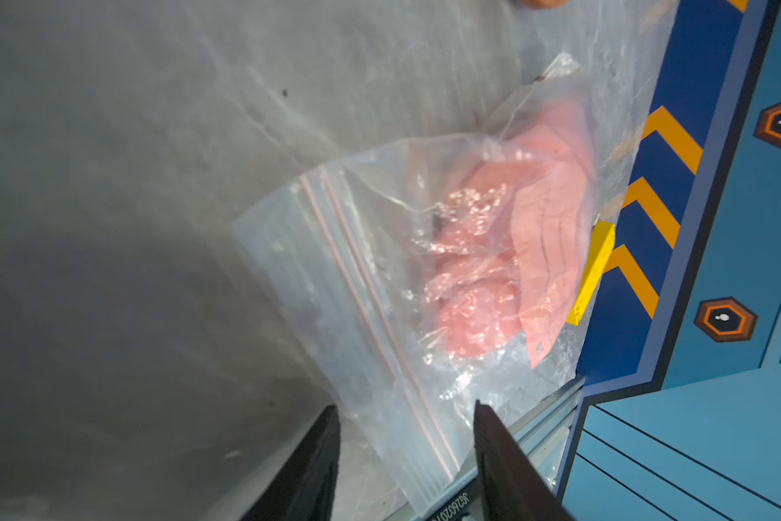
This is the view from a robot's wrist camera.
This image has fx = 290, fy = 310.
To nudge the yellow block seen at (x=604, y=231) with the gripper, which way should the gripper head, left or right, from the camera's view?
right
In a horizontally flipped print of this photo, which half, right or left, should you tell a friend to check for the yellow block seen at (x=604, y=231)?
left
